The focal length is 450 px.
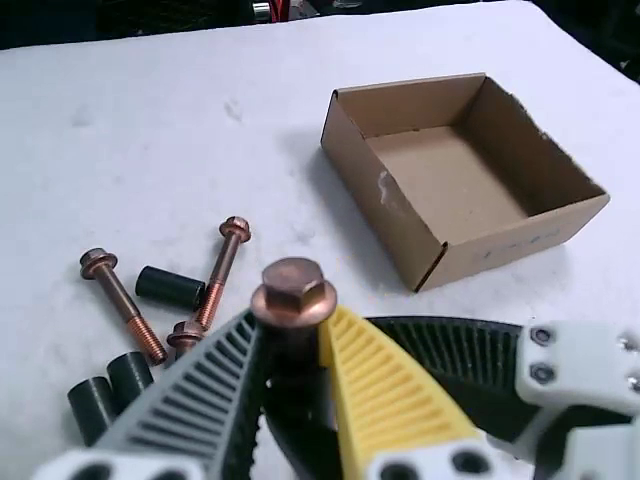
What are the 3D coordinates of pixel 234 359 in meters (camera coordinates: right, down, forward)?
(-0.019, 0.026, 0.100)

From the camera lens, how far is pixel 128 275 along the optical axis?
0.864ft

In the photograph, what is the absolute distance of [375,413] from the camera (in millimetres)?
87

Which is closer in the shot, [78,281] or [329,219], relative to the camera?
[78,281]

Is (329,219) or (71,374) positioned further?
(329,219)

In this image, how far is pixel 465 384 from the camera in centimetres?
11.7

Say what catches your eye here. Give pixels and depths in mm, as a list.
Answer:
- copper bolt (294, 294): 111 mm

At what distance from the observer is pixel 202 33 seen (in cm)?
42.3

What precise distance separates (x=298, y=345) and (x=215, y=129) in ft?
0.89

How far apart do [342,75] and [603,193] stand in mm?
242

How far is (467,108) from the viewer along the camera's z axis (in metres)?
0.40

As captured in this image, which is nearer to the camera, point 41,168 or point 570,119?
point 41,168

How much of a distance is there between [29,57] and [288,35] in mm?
227

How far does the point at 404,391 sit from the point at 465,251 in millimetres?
191

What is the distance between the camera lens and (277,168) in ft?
1.11

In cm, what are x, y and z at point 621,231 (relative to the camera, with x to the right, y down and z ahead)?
(24.1, -0.7, 36.4)

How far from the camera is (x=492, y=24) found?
1.809 ft

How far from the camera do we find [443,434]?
80mm
